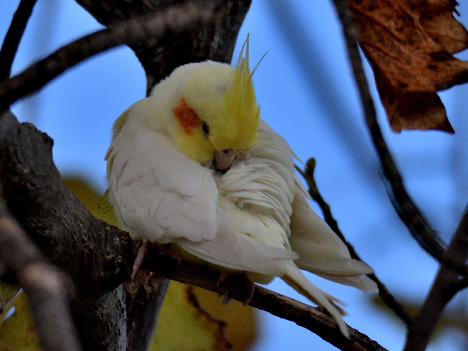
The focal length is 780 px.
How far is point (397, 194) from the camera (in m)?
0.243
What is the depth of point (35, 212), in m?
0.287
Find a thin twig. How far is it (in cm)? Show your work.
Position in the image: (351, 250)
Opposite edges: (296, 166), (407, 325)
Apparent size = sqrt((407 - 296)^2 + (325 - 166)^2) = 194 px
Actual size ≈ 7.9 cm
Distance from the camera = focal length * actual size / apparent size = 780 * 7.9 / 194 = 31.8 cm
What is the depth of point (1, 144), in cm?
26.8
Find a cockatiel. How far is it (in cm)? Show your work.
Position in the image: (222, 183)
Opposite edges: (135, 103), (346, 330)
Apparent size = sqrt((346 - 135)^2 + (330 - 103)^2) = 310 px
Actual size ≈ 14.0 cm
Distance from the camera = focal length * actual size / apparent size = 780 * 14.0 / 310 = 35.2 cm
